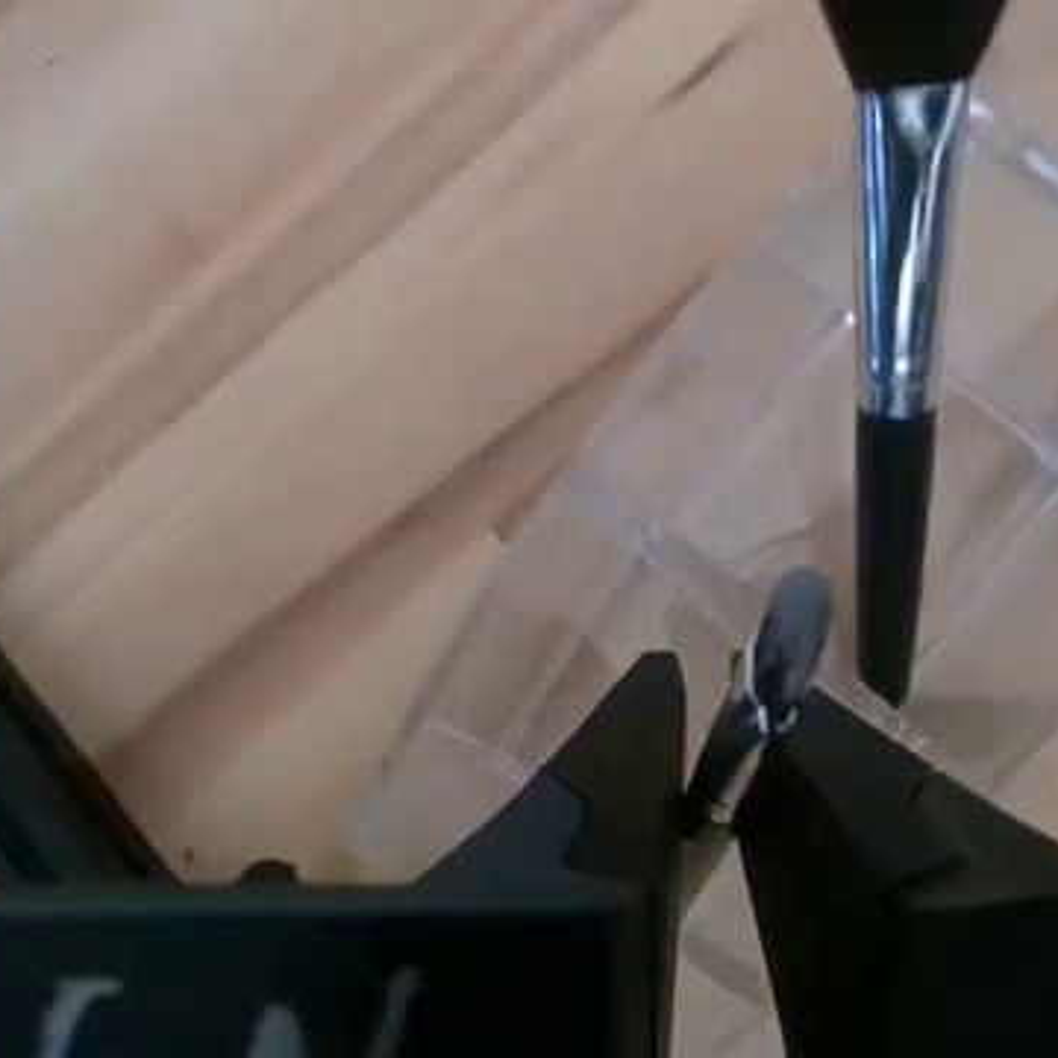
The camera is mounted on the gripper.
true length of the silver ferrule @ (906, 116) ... 3 cm
